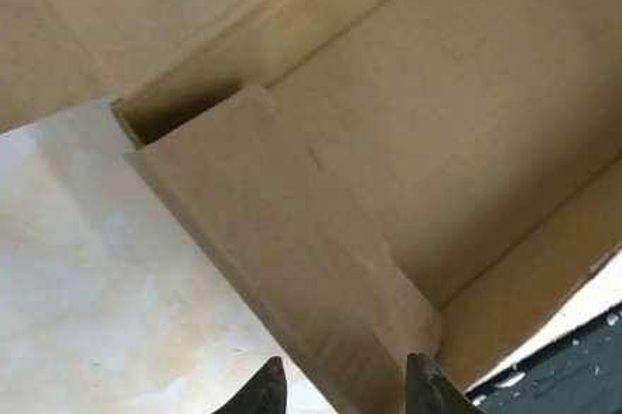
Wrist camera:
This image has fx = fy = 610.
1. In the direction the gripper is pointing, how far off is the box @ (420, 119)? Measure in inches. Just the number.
3.3
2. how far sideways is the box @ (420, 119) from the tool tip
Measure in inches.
0.9 right
